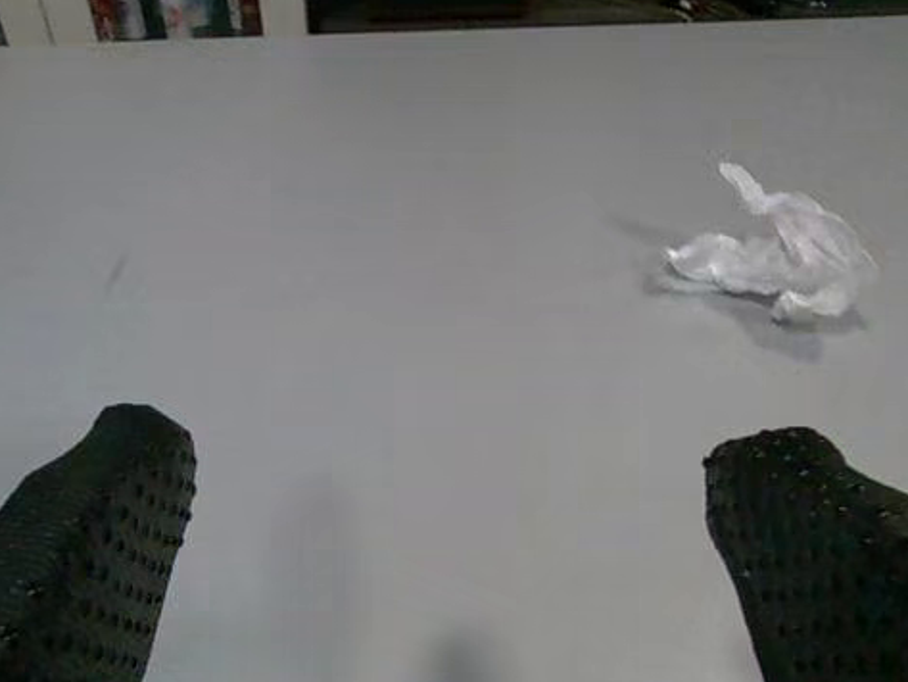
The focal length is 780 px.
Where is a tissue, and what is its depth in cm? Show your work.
Position in the image: (812, 266)
Opposite edges: (757, 295), (801, 195)
Span in pixels = sqrt((801 - 757)^2 + (295 - 195)^2) = 109 px
Physical span: about 4.0 cm
Depth = focal length * physical span / span in pixels = 780 * 4.0 / 109 = 28.6 cm
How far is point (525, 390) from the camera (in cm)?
27.3
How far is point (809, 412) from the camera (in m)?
0.260
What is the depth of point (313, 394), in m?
0.278
